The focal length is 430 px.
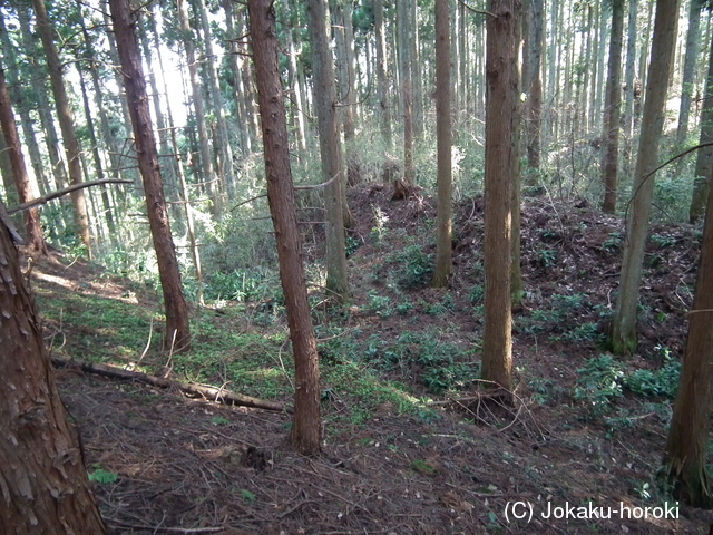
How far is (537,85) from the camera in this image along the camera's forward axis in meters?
11.8

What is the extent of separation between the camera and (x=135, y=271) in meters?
11.1

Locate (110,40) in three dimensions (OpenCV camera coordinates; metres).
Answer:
(-10.22, -9.43, 17.91)

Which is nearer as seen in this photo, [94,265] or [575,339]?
[575,339]

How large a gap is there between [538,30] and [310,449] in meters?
12.1

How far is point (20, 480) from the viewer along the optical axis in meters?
1.73

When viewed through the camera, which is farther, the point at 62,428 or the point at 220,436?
the point at 220,436

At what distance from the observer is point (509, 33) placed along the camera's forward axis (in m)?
4.44

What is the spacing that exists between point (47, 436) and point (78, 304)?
21.5ft

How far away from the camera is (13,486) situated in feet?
5.61

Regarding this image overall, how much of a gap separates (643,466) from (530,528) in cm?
222

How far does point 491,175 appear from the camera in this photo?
4789 mm

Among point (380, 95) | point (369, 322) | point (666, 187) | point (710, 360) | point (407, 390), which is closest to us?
point (710, 360)

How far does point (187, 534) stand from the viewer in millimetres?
2699

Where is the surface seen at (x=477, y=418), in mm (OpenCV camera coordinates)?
(1540, 1923, 5484)

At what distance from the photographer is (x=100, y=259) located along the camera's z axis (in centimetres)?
1345

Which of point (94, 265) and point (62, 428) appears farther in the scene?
point (94, 265)

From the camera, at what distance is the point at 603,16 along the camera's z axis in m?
24.5

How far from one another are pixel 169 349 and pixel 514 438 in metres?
4.69

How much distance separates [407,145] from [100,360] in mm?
11718

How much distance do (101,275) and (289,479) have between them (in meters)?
8.74

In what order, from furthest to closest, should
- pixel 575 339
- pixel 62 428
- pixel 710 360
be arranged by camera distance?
pixel 575 339 > pixel 710 360 > pixel 62 428

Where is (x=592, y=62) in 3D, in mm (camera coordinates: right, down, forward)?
(14900, -12928, 27219)
